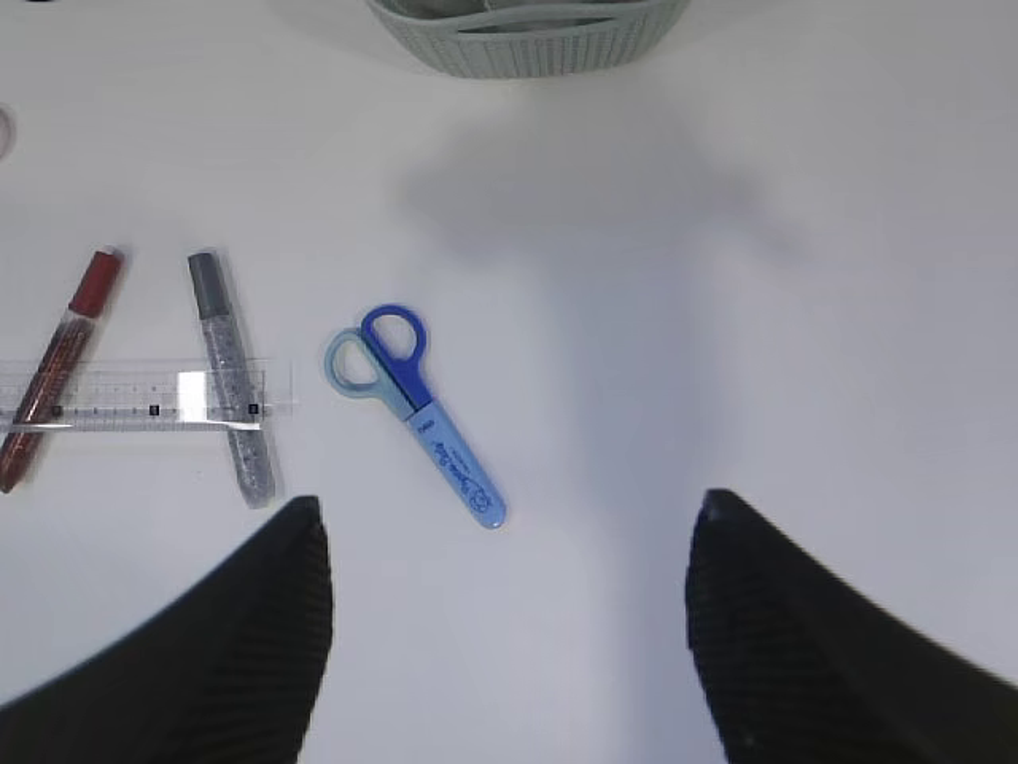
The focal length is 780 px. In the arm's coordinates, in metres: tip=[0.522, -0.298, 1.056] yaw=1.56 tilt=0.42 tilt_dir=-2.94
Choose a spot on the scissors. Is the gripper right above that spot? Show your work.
Scissors: at (398, 385)
Spot straight below the gripper: (546, 392)
Gap right in the image: about -0.073 m
Gap up in the image: about 0.004 m
Image right, in the arm's axes = (cos(yaw), sin(yaw)) = (cos(1.56), sin(1.56)) = (0.011, 1.000)
Image up, in the arm's axes = (-sin(yaw), cos(yaw)) = (-1.000, 0.011)
Move = gap right * image right + gap up * image up = -0.073 * (0.011, 1.000) + 0.004 * (-1.000, 0.011) = (-0.005, -0.073) m
Goal = tip + move = (0.522, -0.298) + (-0.005, -0.073) = (0.517, -0.371) m
Length of the move = sqrt((-0.005)^2 + (-0.073)^2) = 0.073 m
Lined up (within 0.02 m)? 0.073 >= 0.02, so no
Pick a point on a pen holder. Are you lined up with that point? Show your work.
Pen holder: at (538, 38)
Spot straight below the gripper: (546, 392)
Gap right in the image: about -0.001 m
Gap up in the image: about 0.150 m
Image right, in the arm's axes = (cos(yaw), sin(yaw)) = (cos(1.56), sin(1.56)) = (0.011, 1.000)
Image up, in the arm's axes = (-sin(yaw), cos(yaw)) = (-1.000, 0.011)
Move = gap right * image right + gap up * image up = -0.001 * (0.011, 1.000) + 0.150 * (-1.000, 0.011) = (-0.150, 0.001) m
Goal = tip + move = (0.522, -0.298) + (-0.150, 0.001) = (0.372, -0.297) m
Length of the move = sqrt((-0.150)^2 + 0.001^2) = 0.150 m
Lined up (within 0.02 m)? 0.150 >= 0.02, so no
